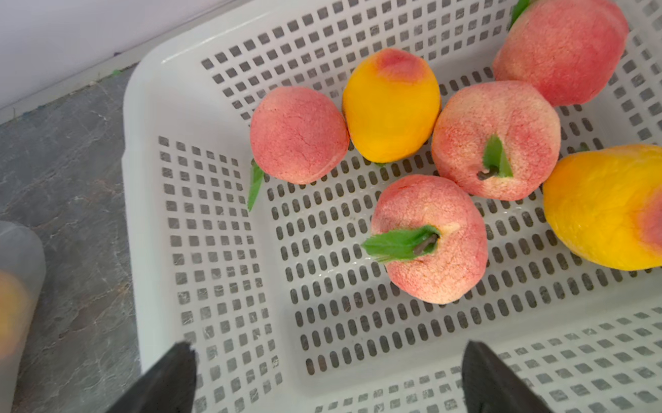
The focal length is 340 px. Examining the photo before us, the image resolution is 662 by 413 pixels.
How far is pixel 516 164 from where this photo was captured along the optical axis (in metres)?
0.20

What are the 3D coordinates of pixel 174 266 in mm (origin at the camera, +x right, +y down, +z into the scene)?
(-90, 32, 197)

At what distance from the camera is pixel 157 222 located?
0.20 meters

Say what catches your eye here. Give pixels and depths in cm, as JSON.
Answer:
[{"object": "white basket", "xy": [152, 87], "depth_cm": 21.3}]

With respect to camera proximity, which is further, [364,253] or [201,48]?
[364,253]

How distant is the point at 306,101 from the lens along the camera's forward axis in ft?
0.73

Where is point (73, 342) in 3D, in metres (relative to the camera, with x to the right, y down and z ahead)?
(-0.226, 0.110, 0.307)

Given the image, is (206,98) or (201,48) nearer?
(201,48)

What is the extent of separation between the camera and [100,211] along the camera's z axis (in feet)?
1.06

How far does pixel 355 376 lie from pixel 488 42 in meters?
0.26

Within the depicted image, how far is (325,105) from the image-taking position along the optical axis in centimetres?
23.0

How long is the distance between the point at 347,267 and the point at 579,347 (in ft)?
0.49

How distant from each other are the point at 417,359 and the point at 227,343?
0.424 ft

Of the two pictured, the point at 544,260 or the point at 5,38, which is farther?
the point at 5,38

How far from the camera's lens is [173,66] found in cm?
21.4

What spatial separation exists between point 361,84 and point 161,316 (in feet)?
0.57

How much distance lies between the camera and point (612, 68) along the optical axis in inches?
8.01

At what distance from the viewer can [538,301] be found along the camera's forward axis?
0.24 m
